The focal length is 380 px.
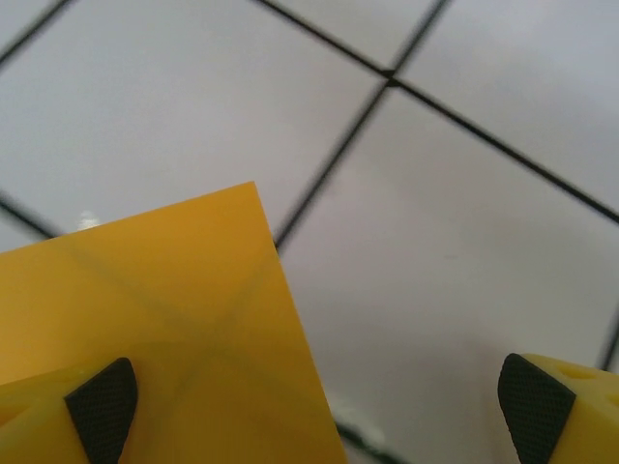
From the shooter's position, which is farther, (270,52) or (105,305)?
(270,52)

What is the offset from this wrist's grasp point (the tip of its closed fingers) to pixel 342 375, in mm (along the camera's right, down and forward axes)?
(7, 3, 10)

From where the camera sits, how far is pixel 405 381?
104mm

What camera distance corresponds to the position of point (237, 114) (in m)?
0.117

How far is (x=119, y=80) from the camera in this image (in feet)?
0.380

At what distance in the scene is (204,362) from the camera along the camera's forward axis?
10.0cm

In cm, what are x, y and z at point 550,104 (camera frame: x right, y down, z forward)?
(8.4, -4.5, 13.1)

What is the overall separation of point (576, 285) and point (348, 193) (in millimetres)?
76

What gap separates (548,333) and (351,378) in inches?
2.39

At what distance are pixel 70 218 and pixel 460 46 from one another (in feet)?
0.449

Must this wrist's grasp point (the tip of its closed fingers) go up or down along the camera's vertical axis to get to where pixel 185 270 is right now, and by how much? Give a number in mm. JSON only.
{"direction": "up", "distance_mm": 25}

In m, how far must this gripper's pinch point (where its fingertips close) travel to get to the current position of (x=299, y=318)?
0.017

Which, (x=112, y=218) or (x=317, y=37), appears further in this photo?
(x=317, y=37)

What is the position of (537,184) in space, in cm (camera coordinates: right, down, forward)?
(7.4, -1.7, 12.3)

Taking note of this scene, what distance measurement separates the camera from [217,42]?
0.123 metres

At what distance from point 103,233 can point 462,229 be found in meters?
0.104

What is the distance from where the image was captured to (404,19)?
0.435ft

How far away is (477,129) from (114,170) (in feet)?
0.373

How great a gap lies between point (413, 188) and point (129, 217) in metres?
0.084

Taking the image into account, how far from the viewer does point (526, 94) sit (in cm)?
13.1

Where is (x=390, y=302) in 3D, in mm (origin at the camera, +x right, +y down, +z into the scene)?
(23, 19, 109)

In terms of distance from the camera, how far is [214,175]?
0.367 feet

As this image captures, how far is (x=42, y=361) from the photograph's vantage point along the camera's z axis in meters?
0.096

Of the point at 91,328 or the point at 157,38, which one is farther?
the point at 157,38

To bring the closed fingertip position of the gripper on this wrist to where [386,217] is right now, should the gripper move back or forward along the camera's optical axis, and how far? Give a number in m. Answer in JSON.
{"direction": "forward", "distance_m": 0.022}
